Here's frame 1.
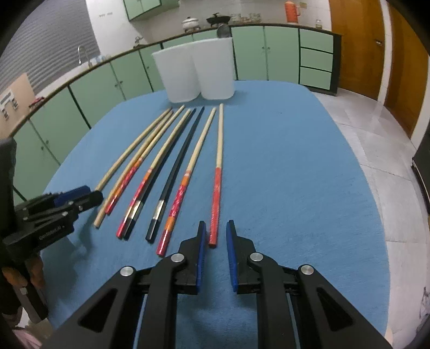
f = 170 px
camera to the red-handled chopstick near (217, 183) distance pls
Around 16 cm.
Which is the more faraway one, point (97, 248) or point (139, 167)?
The farther one is point (139, 167).
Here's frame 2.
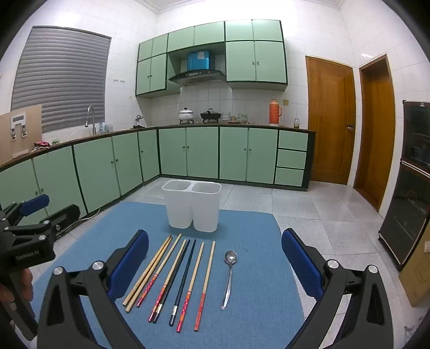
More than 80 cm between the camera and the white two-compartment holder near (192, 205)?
No
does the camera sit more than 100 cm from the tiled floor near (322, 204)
Yes
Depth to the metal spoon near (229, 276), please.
Maybe 29 cm.
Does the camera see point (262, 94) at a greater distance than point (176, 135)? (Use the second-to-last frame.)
Yes
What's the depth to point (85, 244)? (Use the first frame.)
Its depth is about 13 cm.
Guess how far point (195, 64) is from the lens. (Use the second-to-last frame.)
Roughly 26 cm.
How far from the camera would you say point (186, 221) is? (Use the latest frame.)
Looks like 45 cm.
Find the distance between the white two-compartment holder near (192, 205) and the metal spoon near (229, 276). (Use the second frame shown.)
It's about 20 cm.
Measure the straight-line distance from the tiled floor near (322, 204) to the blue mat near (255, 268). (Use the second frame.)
Around 173 cm, point to point.
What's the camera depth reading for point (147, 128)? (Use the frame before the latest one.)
That's 26 cm.
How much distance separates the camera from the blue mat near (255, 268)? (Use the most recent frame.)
Close to 31 cm.
